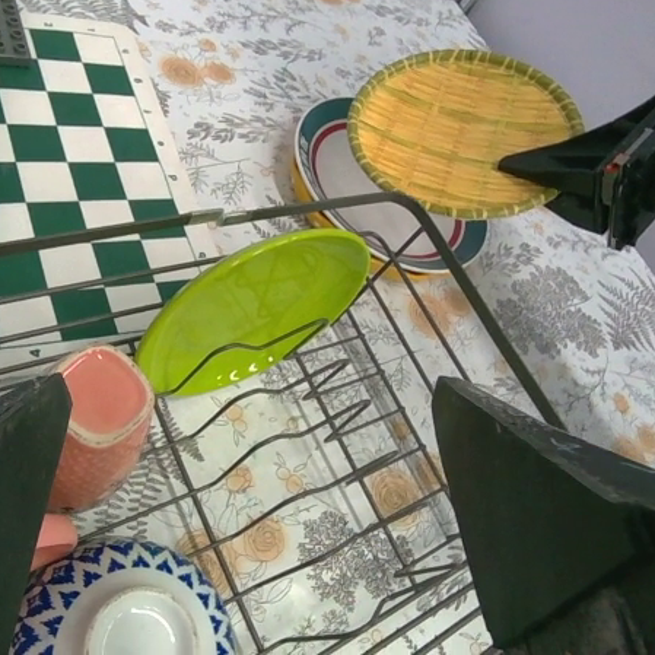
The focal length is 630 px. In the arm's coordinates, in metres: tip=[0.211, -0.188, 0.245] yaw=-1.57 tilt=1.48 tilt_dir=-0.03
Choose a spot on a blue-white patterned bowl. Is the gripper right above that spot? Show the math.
Blue-white patterned bowl: pixel (121, 600)
Going straight down, the gripper lands at: (100, 552)
Gap right in the image ≈ 0.008 m
Gap up in the image ≈ -0.022 m
Image right, in the arm's axes = (cos(yaw), sin(yaw)) = (cos(-1.57), sin(-1.57)) = (0.001, -1.000)
Image up, in the arm's axes = (-sin(yaw), cos(yaw)) = (1.000, 0.001)
Move = gap right × image right + gap up × image up = 0.008 × (0.001, -1.000) + (-0.022) × (1.000, 0.001) = (-0.022, -0.008) m
Target = tip + move = (0.211, -0.188) + (-0.022, -0.008) = (0.189, -0.196) m
Length of the move = √((-0.022)² + (-0.008)²) = 0.023 m
Lined up (within 0.02 m)? 0.023 ≥ 0.02, so no
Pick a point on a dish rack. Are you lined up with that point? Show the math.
Dish rack: pixel (378, 595)
Going straight down, the gripper lands at: (100, 552)
Gap right in the image ≈ 0.185 m
Gap up in the image ≈ 0.005 m, ignoring height (the point only appears below the landing spot because of the viewpoint)
Image right, in the arm's axes = (cos(yaw), sin(yaw)) = (cos(-1.57), sin(-1.57)) = (0.001, -1.000)
Image up, in the arm's axes = (-sin(yaw), cos(yaw)) = (1.000, 0.001)
Move = gap right × image right + gap up × image up = 0.185 × (0.001, -1.000) + 0.005 × (1.000, 0.001) = (0.005, -0.185) m
Target = tip + move = (0.211, -0.188) + (0.005, -0.185) = (0.216, -0.373) m
Length of the move = √(0.005² + (-0.185)²) = 0.185 m
Lined up (within 0.02 m)? 0.185 ≥ 0.02, so no
